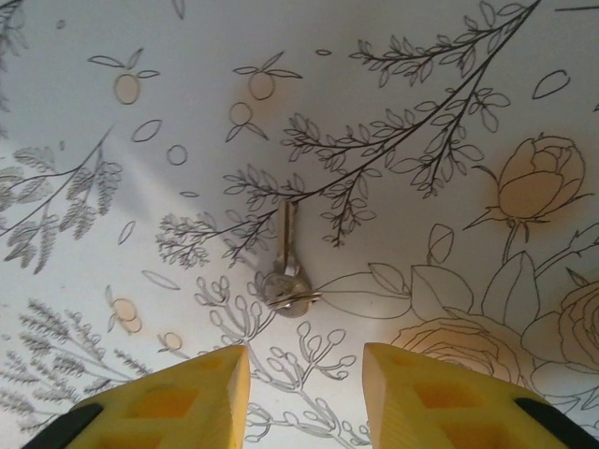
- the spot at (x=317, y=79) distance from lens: 8.6 centimeters
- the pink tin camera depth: No pink tin in this image
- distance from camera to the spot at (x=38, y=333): 14.4 centimeters
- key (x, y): (x=288, y=271)
